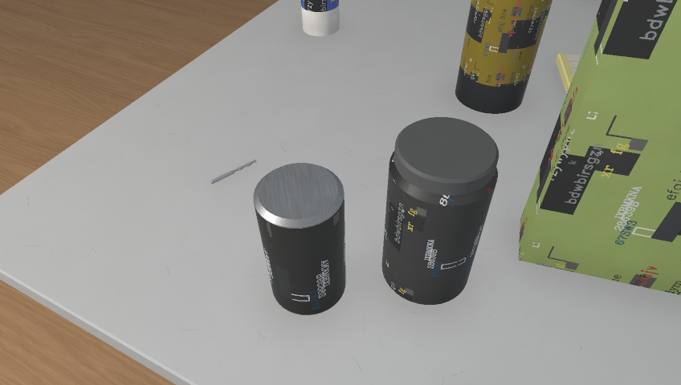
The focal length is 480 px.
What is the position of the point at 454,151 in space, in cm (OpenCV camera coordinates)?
(7.9, -2.8, 32.9)

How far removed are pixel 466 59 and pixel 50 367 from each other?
3.892ft

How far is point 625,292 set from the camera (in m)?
0.420

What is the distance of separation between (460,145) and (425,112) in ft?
0.950

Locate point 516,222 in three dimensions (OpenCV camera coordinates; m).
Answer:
(0.177, 0.030, 0.479)

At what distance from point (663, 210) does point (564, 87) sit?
0.325 metres

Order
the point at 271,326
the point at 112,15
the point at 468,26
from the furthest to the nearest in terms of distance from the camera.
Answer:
1. the point at 112,15
2. the point at 468,26
3. the point at 271,326

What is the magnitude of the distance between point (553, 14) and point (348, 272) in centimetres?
62.9

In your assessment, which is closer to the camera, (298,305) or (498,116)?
(298,305)

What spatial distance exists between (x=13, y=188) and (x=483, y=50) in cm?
55.4

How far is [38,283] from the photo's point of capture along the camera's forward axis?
1.437 feet

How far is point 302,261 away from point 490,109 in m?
0.369

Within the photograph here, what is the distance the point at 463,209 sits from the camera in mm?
324

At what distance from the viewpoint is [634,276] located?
1.366ft

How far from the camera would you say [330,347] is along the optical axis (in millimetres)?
388

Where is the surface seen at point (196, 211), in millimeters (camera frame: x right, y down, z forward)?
(-150, 20, 498)

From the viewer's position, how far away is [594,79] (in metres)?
0.308

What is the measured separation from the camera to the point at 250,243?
0.467m

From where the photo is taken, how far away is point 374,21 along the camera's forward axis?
2.615 ft

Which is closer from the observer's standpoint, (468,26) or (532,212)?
(532,212)

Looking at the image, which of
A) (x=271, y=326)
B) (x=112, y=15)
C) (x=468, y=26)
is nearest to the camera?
(x=271, y=326)

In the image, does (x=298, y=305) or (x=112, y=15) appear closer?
(x=298, y=305)

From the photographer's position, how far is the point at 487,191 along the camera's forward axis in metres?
0.327
